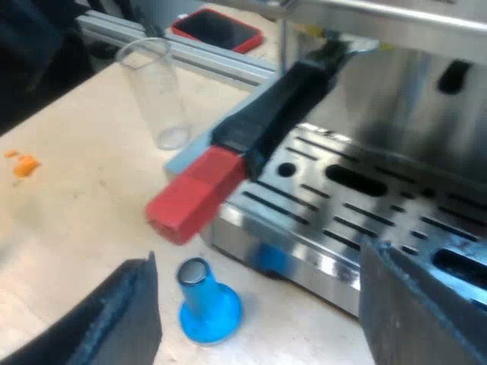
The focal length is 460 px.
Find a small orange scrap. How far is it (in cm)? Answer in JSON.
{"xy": [26, 165], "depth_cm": 54.2}
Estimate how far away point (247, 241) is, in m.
0.372
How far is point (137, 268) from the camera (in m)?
0.104
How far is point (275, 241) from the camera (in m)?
0.356
